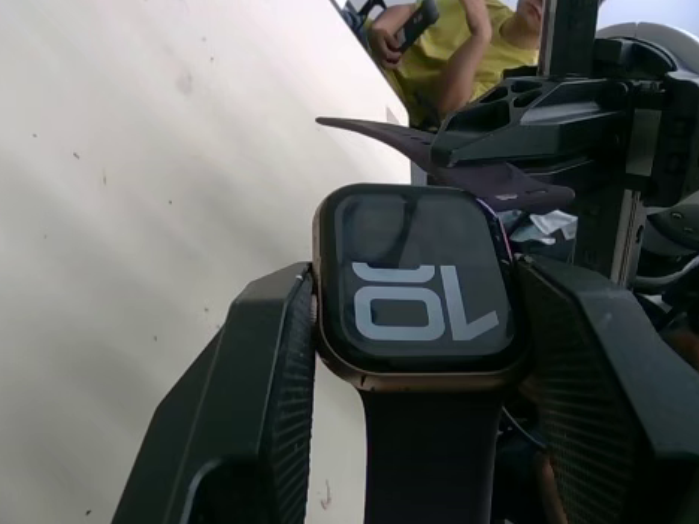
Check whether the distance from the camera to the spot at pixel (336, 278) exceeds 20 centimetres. no
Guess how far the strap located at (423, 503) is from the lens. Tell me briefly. 9.5 centimetres from the camera.
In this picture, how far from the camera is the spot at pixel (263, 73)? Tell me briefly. Looks like 35.2 centimetres.
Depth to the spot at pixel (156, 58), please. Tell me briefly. 25.6 centimetres.
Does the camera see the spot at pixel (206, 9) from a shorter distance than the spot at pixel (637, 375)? no
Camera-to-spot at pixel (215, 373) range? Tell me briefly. The spot at pixel (215, 373) sits about 6.9 centimetres away.
